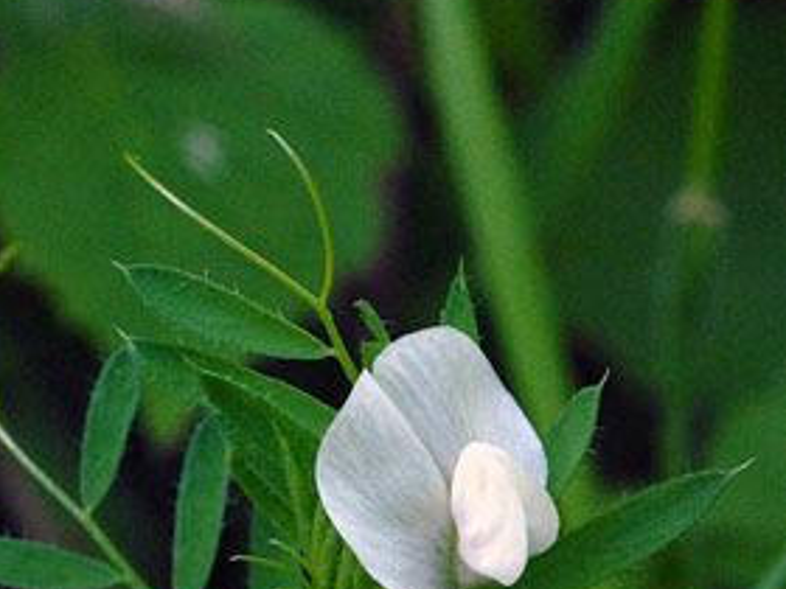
| the flower petal at [388, 497] depth from viewpoint | 17 cm |
| the yellowish-green tendril at [256, 262] span | 2 cm |
